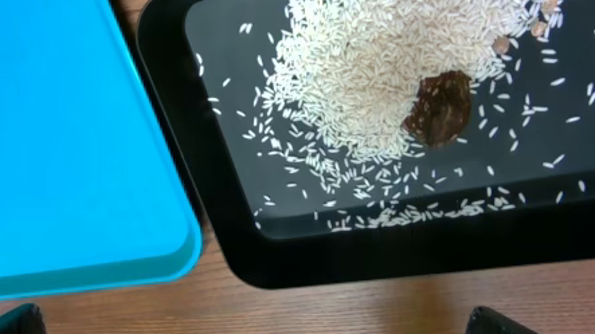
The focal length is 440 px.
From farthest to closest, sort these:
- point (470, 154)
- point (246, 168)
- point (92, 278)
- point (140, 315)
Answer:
point (140, 315), point (92, 278), point (246, 168), point (470, 154)

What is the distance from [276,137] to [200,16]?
0.275 ft

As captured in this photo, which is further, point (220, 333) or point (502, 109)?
point (220, 333)

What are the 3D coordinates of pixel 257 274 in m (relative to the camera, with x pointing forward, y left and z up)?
(0.284, 0.027, -0.070)

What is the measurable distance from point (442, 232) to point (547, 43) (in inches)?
4.72

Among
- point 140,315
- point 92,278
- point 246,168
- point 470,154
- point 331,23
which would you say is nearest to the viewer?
point 331,23

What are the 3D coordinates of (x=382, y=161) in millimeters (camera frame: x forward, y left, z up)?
(270, -50, 3)

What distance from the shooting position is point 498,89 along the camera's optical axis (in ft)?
0.794

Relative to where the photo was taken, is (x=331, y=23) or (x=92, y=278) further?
(x=92, y=278)

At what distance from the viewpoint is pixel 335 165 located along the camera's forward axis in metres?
0.275

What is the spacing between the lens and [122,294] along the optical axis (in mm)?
359

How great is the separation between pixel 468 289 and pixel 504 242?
0.056 meters

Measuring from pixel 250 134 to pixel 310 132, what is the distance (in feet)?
0.125

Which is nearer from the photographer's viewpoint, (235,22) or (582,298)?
(235,22)

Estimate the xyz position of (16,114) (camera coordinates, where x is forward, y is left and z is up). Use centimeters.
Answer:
(29.1, 20.0, 3.8)

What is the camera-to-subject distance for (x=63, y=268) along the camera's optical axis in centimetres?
35.4

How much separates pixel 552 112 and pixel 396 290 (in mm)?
150

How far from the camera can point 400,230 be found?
288mm

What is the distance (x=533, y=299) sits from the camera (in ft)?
0.989

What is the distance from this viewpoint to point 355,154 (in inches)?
10.63

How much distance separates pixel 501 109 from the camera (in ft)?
0.809

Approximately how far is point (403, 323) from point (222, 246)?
0.151m

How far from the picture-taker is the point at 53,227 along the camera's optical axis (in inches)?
13.17
